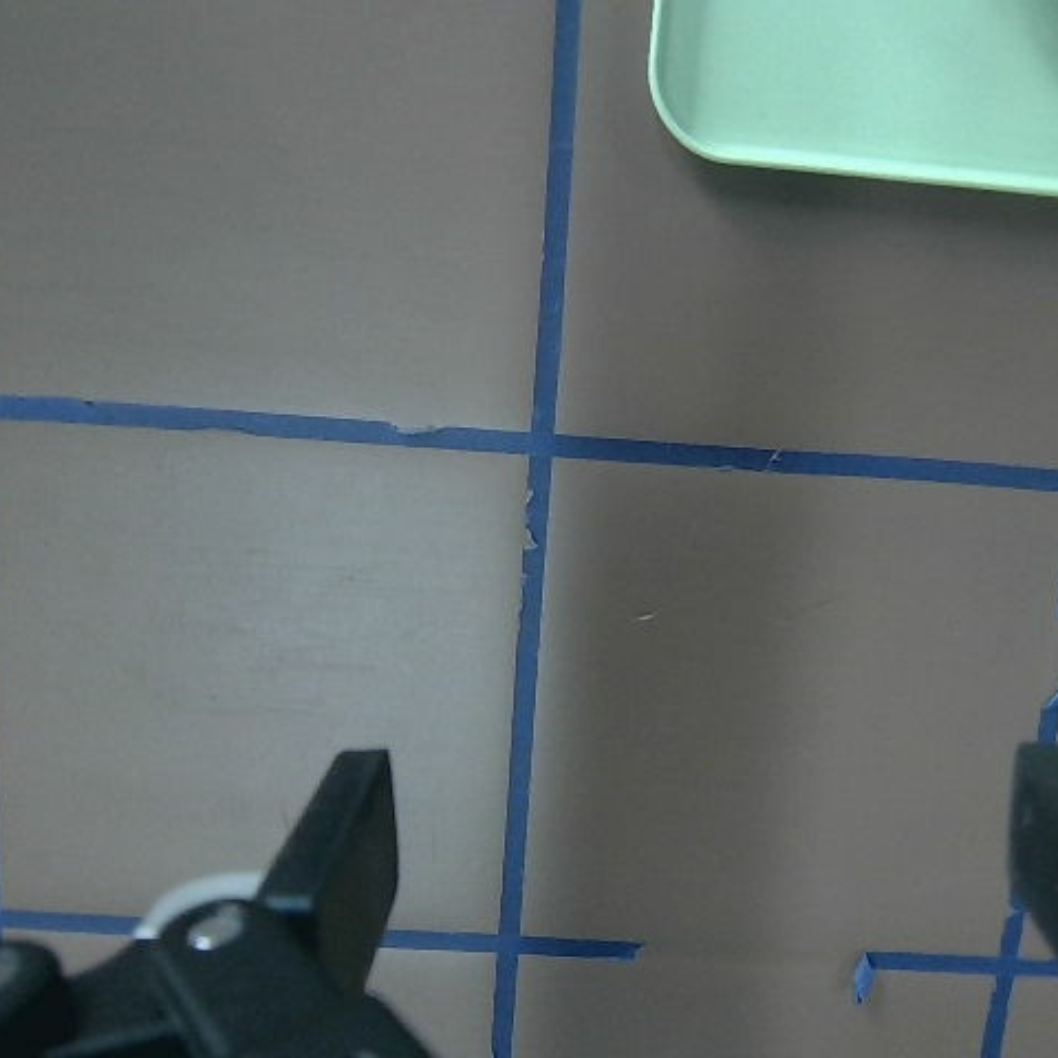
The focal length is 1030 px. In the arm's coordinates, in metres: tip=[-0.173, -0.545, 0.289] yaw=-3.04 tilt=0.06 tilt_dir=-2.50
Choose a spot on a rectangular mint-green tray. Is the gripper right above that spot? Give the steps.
Rectangular mint-green tray: at (1041, 98)
Spot straight below the gripper: (631, 501)
Offset right in the picture ≈ 0.165 m
Offset up in the picture ≈ 0.161 m
Picture right, in the arm's axes = (cos(yaw), sin(yaw)) = (cos(-3.04), sin(-3.04)) = (-0.995, -0.101)
Picture up, in the arm's axes = (-sin(yaw), cos(yaw)) = (0.101, -0.995)
Move = offset right × picture right + offset up × picture up = 0.165 × (-0.995, -0.101) + 0.161 × (0.101, -0.995) = (-0.148, -0.177) m
Target = tip + move = (-0.173, -0.545) + (-0.148, -0.177) = (-0.321, -0.722) m
Distance to move = √((-0.148)² + (-0.177)²) = 0.231 m
Lined up (within 0.02 m)? 0.231 ≥ 0.02, so no
